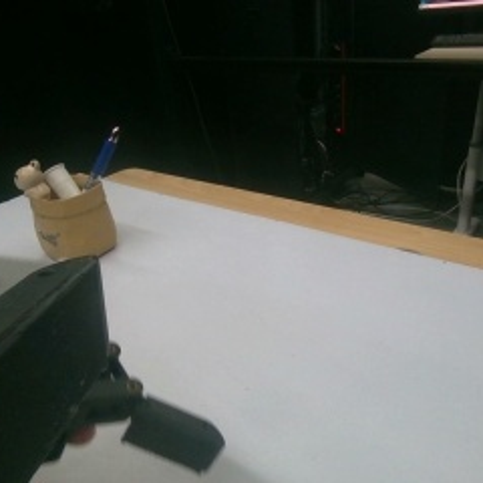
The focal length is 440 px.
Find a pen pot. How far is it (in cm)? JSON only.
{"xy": [73, 220], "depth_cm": 44.2}
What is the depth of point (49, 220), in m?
0.442
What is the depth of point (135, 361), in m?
0.332
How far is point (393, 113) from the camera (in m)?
1.917
